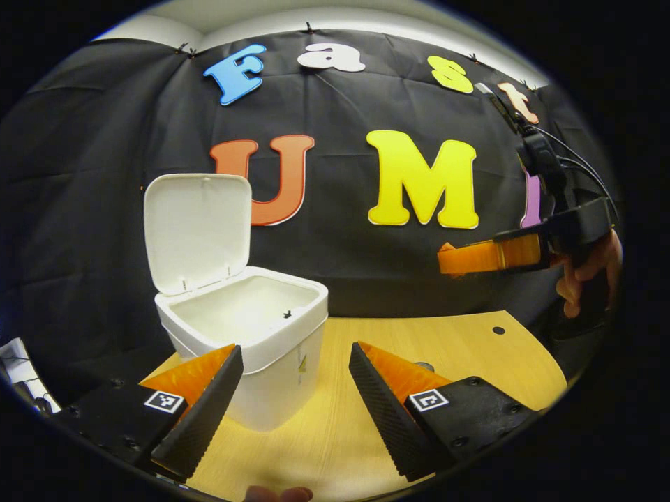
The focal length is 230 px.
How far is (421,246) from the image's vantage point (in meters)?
0.611

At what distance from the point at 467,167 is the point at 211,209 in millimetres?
684

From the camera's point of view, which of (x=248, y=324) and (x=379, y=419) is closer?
(x=379, y=419)

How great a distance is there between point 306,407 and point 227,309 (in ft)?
0.912

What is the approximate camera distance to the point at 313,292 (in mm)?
336

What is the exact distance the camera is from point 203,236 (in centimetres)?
29.5

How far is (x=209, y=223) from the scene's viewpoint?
300 millimetres

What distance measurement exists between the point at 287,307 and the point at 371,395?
1.001ft

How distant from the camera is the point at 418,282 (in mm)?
647

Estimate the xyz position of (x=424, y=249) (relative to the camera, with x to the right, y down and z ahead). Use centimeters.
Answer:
(26.2, -0.7, 61.3)

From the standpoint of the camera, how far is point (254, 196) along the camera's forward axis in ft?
1.951

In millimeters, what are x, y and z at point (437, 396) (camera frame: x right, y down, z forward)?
(46, 67, 66)

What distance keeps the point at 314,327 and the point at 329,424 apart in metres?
0.252

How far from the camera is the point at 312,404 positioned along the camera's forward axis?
0.351m

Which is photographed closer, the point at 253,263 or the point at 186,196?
the point at 186,196

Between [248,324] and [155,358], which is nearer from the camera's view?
[248,324]

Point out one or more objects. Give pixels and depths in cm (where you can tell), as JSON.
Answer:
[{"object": "wooden table", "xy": [484, 355]}, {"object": "white desktop bin", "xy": [264, 348], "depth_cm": 19.6}]

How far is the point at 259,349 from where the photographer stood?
0.191 metres
